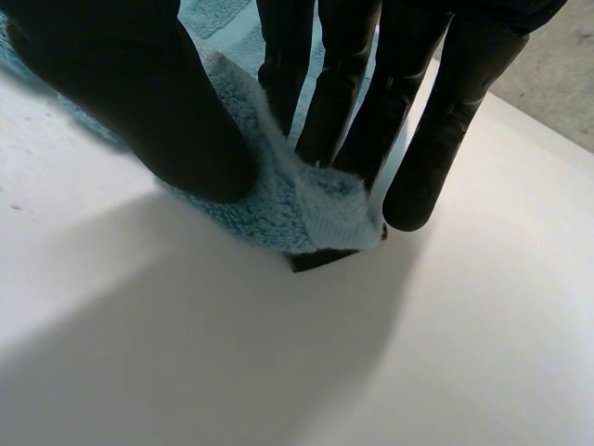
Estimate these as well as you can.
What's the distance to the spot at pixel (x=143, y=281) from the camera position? 22.5 cm
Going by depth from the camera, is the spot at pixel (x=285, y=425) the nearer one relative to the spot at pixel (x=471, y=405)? yes
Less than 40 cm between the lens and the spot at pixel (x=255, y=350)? yes
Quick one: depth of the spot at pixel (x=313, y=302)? 25.1 cm
